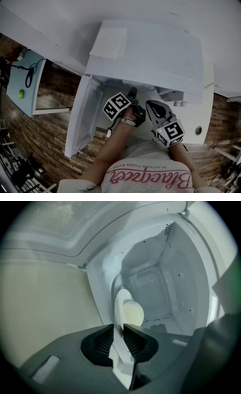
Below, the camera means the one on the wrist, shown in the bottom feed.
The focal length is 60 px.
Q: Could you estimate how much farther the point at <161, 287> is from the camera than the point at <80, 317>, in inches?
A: 6.5 in
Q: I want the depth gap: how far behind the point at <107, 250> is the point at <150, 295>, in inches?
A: 8.3 in
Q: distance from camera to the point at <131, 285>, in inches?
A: 12.0 in
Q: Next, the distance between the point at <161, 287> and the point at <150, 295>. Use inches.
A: 3.1 in
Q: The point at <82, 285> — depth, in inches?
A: 4.7 in
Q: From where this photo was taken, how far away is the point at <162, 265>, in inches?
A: 8.0 in
